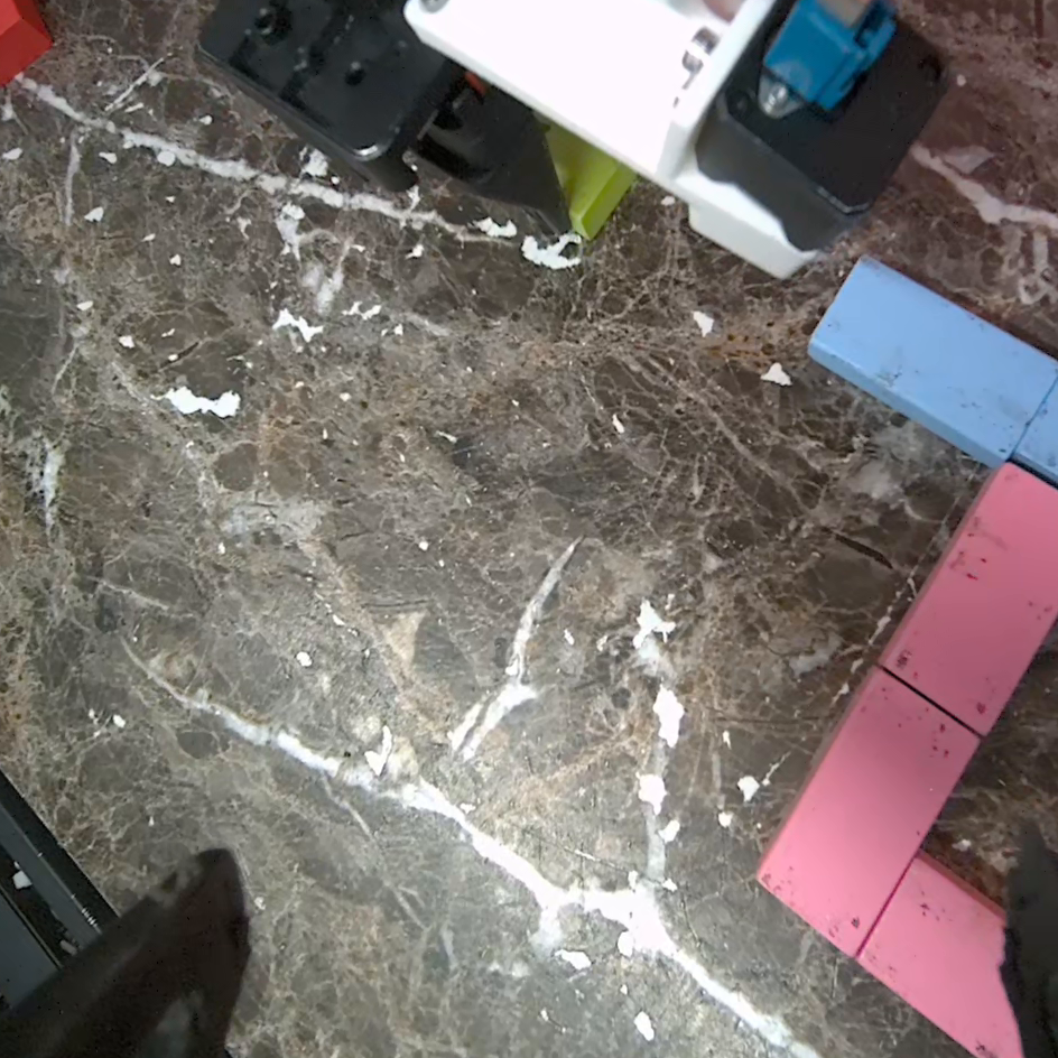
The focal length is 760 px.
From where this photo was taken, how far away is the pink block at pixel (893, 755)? I'd say 19.2 cm.
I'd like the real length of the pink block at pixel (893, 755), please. Estimated 5.9 cm.
